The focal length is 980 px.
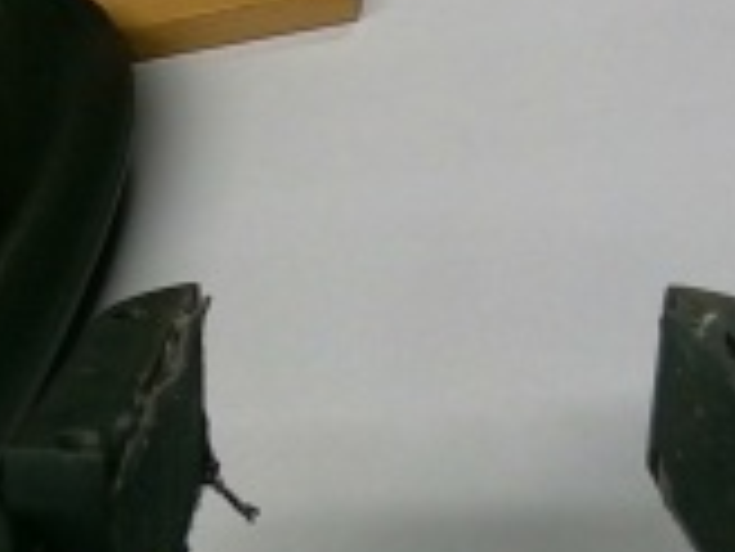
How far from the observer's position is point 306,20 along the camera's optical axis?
219mm

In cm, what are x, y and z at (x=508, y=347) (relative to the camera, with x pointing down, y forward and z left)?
(1.1, 15.3, -2.2)

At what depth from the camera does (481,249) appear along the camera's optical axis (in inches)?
6.60

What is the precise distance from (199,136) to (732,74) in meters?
0.107

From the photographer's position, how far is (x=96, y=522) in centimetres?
7.2

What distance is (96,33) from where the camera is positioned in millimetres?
206

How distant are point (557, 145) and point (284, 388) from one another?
0.217 ft

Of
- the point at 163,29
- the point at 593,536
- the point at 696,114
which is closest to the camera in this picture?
the point at 593,536

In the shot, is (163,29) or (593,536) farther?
(163,29)

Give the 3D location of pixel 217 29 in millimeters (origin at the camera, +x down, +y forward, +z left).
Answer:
(-56, 223, 34)

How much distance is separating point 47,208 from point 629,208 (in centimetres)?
10.1

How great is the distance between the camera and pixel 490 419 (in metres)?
0.146

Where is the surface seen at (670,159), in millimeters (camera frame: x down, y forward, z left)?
(-20, 168, -52)

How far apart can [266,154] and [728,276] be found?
0.306 feet

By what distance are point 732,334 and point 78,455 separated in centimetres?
5.7

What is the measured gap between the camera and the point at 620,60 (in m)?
0.187

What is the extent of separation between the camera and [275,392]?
161 millimetres

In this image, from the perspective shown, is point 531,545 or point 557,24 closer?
point 531,545

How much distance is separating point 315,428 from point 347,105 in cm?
7.6

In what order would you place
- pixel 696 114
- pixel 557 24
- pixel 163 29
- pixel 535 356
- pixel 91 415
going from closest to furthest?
pixel 91 415
pixel 535 356
pixel 696 114
pixel 557 24
pixel 163 29

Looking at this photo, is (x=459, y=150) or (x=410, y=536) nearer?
(x=410, y=536)

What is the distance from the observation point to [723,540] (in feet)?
0.279

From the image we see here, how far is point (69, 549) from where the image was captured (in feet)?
0.238
